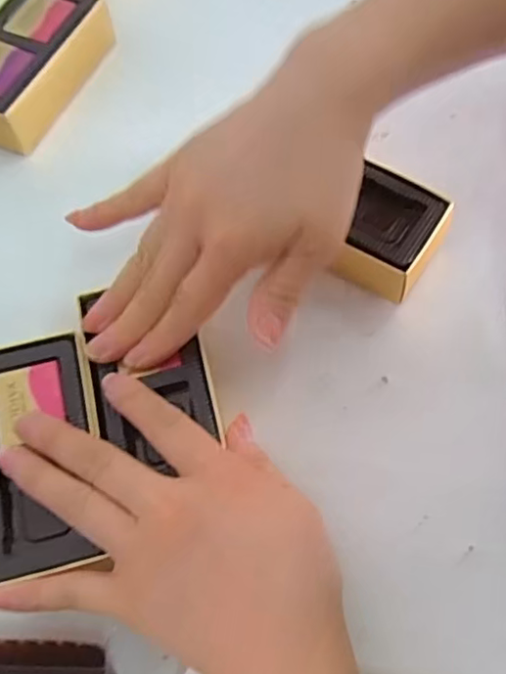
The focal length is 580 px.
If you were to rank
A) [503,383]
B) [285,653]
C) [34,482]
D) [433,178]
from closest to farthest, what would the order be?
1. [285,653]
2. [34,482]
3. [503,383]
4. [433,178]

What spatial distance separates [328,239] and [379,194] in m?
0.09

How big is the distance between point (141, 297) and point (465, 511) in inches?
7.40

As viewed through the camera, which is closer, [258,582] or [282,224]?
[258,582]

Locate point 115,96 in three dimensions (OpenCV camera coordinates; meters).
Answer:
(-0.090, -0.160, 0.448)

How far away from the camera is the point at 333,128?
261mm

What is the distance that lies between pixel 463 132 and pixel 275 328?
0.728ft

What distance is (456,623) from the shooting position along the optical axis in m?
0.24

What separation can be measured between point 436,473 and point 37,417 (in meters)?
0.19

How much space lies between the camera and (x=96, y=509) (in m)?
0.24

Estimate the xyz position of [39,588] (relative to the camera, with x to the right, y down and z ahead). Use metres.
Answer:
(-0.088, 0.107, 0.241)

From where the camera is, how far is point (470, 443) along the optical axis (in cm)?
27.9

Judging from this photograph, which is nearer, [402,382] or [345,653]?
[345,653]

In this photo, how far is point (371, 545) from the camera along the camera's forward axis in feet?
0.85

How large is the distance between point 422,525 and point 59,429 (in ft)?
0.57

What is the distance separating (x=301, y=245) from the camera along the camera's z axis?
0.854 feet

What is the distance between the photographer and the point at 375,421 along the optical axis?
0.956 feet

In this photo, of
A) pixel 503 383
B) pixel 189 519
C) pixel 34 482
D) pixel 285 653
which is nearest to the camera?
pixel 285 653

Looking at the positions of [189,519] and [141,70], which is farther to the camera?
[141,70]

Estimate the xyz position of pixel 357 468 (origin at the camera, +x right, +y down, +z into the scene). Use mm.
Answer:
(53, 67, 279)

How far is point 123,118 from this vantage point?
17.61 inches

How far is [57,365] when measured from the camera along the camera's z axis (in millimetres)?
296

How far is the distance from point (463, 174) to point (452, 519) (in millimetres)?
224
